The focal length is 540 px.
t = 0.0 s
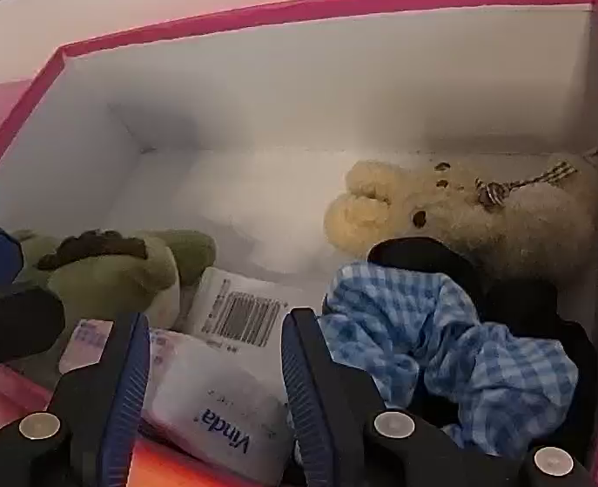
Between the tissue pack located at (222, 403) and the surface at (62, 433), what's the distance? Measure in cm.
About 6.7 cm.
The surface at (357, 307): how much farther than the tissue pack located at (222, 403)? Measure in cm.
About 2.5 cm.
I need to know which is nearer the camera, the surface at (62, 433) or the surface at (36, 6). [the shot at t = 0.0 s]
The surface at (62, 433).
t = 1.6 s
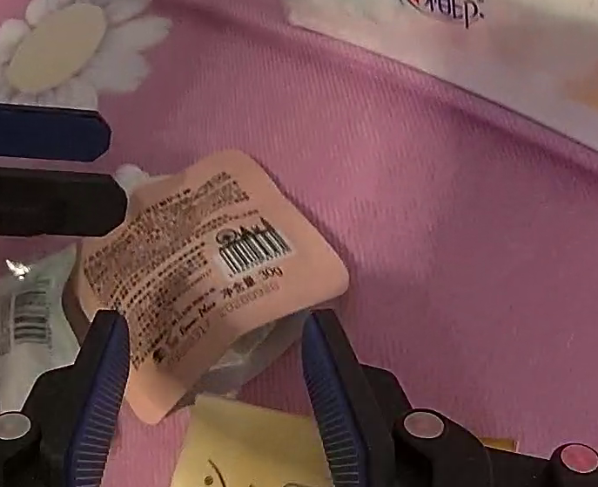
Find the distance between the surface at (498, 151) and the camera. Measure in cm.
About 15.2 cm.
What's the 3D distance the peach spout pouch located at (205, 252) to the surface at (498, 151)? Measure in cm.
About 9.1 cm.
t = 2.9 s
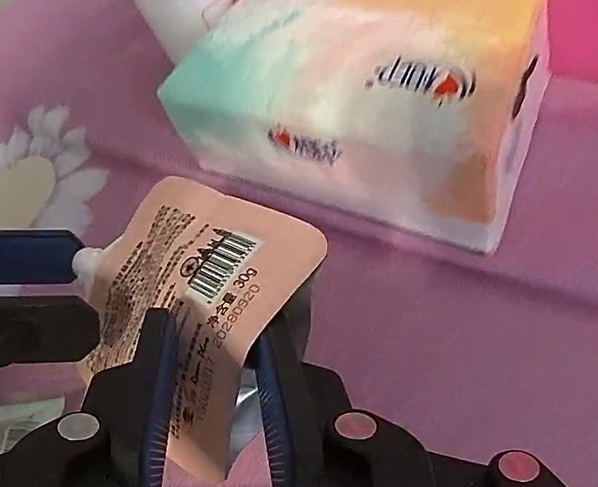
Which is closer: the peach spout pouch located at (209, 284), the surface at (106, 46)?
The peach spout pouch located at (209, 284).
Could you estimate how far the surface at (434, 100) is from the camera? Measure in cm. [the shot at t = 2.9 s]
About 14.2 cm.
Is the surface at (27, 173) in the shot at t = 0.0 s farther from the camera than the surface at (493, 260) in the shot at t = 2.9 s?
Yes.
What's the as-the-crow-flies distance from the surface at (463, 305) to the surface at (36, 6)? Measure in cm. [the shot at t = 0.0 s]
About 36.2 cm.
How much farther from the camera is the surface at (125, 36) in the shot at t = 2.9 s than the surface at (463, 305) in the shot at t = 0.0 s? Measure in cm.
18.0 cm.
